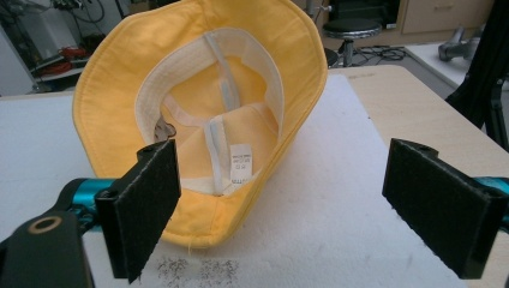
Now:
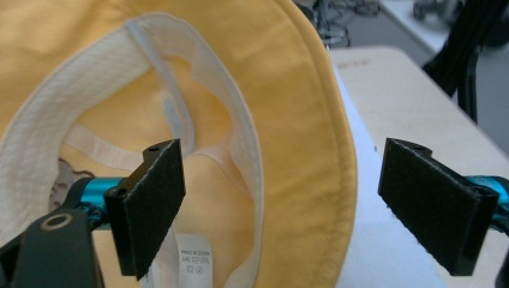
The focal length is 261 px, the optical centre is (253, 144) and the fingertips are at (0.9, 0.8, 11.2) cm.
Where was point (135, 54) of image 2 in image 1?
[207, 52]
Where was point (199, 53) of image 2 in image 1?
[247, 45]
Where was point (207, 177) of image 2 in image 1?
[250, 117]
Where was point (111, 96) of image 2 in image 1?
[190, 78]
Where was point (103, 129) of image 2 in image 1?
[182, 100]
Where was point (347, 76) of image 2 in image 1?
[355, 82]
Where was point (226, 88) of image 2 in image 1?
[264, 60]
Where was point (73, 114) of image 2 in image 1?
[169, 86]
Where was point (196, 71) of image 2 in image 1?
[244, 58]
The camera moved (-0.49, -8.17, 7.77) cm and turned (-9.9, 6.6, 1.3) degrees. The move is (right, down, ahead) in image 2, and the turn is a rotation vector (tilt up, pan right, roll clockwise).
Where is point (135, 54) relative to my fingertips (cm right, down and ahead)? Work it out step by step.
In image 1: (207, 52)
Lens distortion: small
Without the rotation = (207, 52) rotated by (9.9, -6.6, -1.3) degrees = (167, -5)
Disparity in y = -5 - 54 = -59 px
Pixels from centre = -5 - 144 = -149 px
Depth = (focal length * move down - pixels from centre * move ahead) / disparity = (261 * (-8.17) - (-149) * 7.77) / (-59) = (-2132.37 - (-1157.73)) / (-59) = -974.64 / (-59) = 16.5 cm
Right of the camera = (x - centre x) * depth / focal length = (135 - 253) * 16.5 / 261 = -7.5 cm
Down from the camera = (y - centre y) * depth / focal length = (54 - 144) * 16.5 / 261 = -5.7 cm
Offset = (right, down, depth) - fingertips = (-7.5, -5.7, 16.5) - (0.9, 0.8, 11.2) = (-8.4, -6.5, 5.3) cm
If I closed now, would that point be between the fingertips? no
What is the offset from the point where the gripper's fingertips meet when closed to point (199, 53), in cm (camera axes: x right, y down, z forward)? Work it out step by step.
In image 1: (247, 45)
Lens distortion: small
Without the rotation = (247, 45) rotated by (9.9, -6.6, -1.3) degrees = (212, -12)
Disparity in y = -12 - 53 = -65 px
Pixels from centre = -12 - 144 = -156 px
Depth = (focal length * move down - pixels from centre * move ahead) / disparity = (261 * (-8.17) - (-156) * 7.77) / (-65) = (-2132.37 - (-1212.12)) / (-65) = -920.25 / (-65) = 14.2 cm
Right of the camera = (x - centre x) * depth / focal length = (199 - 253) * 14.2 / 261 = -2.9 cm
Down from the camera = (y - centre y) * depth / focal length = (53 - 144) * 14.2 / 261 = -5.0 cm
Offset = (right, down, depth) - fingertips = (-2.9, -5.0, 14.2) - (0.9, 0.8, 11.2) = (-3.8, -5.8, 3.0) cm
If I closed now, would that point be between the fingertips? no
